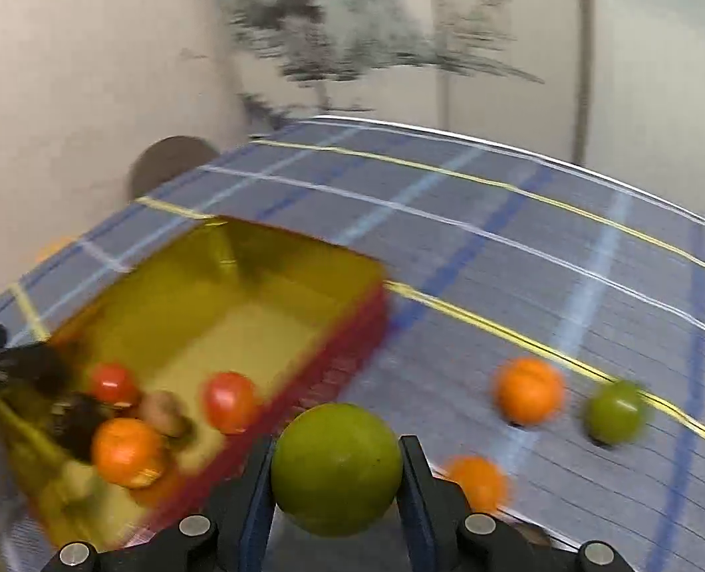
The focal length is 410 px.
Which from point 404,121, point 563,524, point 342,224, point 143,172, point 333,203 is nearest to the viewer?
point 563,524

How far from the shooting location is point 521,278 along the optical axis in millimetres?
300

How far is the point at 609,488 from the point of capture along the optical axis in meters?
0.162

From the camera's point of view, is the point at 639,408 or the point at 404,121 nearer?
the point at 639,408

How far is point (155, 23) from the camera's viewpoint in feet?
4.267

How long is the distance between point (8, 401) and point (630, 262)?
20.19 inches

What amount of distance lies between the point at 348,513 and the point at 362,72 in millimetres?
1376

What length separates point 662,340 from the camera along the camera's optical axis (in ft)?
0.770

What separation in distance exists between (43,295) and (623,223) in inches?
25.14

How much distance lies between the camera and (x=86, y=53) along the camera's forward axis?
3.751 ft

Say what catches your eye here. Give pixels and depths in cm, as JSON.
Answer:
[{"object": "tray", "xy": [271, 264], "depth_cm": 32.2}, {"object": "smaller green fruit", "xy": [614, 413], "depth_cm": 16.9}]

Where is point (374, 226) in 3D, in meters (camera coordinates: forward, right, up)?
(0.379, 0.020, 0.055)

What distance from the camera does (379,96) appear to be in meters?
1.247

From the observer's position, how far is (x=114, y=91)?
1.306 meters

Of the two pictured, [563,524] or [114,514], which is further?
[114,514]

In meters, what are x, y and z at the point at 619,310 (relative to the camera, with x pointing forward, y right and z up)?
(0.262, 0.202, -0.012)

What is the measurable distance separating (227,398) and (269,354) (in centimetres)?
6.0

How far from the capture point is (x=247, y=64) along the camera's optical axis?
1.538 metres
